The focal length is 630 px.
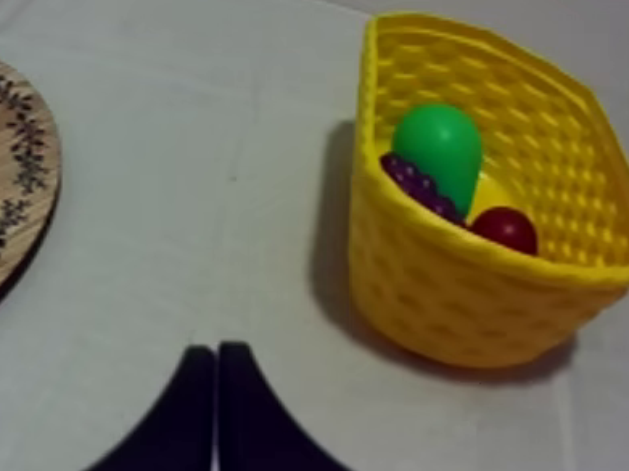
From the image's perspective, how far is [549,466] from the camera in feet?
1.022

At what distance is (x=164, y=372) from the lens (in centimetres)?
29.1

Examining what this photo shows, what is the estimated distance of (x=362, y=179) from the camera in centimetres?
28.5

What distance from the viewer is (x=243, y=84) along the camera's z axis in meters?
0.475

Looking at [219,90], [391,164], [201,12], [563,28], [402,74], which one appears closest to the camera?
[391,164]

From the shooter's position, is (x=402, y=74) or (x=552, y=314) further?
(x=402, y=74)

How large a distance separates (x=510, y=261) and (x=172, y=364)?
16.4cm

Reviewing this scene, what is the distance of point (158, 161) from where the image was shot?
1.282ft

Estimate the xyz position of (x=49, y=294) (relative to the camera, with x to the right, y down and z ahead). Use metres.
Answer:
(-0.135, 0.031, 0.300)

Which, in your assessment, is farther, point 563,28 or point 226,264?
point 563,28

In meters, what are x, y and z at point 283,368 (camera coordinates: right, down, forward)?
(-0.015, 0.067, 0.312)

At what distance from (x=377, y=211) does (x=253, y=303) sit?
9.5 cm

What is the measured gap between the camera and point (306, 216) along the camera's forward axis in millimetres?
393

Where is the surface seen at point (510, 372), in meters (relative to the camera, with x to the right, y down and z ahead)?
(0.117, 0.080, 0.351)

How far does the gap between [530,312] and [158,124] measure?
10.71 inches

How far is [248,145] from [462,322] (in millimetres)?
203

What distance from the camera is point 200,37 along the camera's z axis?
0.508 meters

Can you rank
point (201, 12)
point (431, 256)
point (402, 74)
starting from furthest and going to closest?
1. point (201, 12)
2. point (402, 74)
3. point (431, 256)

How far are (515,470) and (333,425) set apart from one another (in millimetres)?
104

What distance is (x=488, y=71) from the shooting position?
43.3 centimetres

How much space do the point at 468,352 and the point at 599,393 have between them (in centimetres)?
11.4

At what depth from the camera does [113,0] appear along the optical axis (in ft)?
1.704
